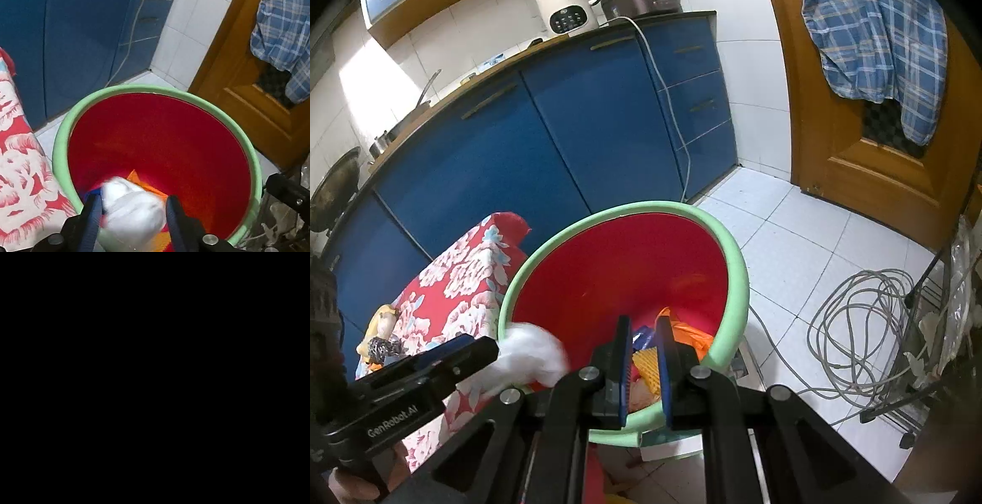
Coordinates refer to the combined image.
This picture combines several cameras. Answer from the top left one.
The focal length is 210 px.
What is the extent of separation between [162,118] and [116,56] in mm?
697

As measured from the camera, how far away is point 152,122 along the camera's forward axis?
33.1cm

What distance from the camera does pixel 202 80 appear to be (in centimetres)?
110.8

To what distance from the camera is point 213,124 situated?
304mm

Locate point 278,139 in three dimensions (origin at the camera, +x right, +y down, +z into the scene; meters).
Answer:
(0.699, 0.061, 1.022)

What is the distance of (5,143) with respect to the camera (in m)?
0.15

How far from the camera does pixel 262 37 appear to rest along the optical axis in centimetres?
80.6

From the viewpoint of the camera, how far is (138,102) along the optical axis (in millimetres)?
301

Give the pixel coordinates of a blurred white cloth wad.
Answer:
(131, 212)

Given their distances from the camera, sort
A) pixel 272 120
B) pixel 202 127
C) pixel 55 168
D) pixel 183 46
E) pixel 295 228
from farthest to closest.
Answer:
pixel 183 46 > pixel 272 120 > pixel 295 228 > pixel 202 127 > pixel 55 168

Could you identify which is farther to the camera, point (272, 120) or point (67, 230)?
point (272, 120)

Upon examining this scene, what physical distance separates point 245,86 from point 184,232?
1.05 metres

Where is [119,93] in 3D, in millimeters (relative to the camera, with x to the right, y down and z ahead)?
(-48, -45, 276)

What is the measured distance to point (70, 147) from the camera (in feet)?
0.67

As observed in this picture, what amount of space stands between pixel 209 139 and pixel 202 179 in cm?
7.6

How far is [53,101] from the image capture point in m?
0.75

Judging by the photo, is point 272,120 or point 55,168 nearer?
point 55,168

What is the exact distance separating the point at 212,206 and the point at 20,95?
25.40 inches
